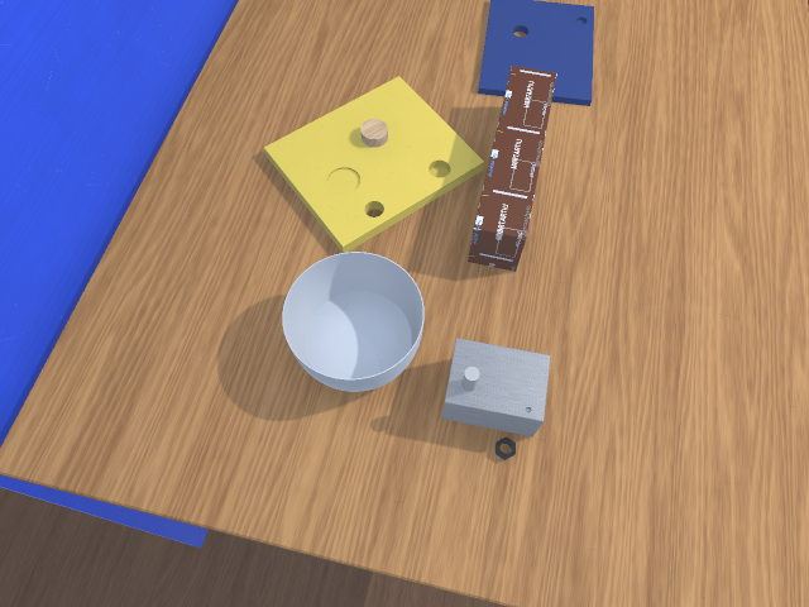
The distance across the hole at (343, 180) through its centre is 0.042 m.
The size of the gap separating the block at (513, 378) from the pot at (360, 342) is 0.035 m.
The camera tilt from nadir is 27°.
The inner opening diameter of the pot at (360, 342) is 0.143 m.
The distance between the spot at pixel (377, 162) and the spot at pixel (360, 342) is 0.245 m.
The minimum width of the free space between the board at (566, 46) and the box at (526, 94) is 0.019 m.
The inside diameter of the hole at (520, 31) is 0.024 m.
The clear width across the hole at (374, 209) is 0.024 m.
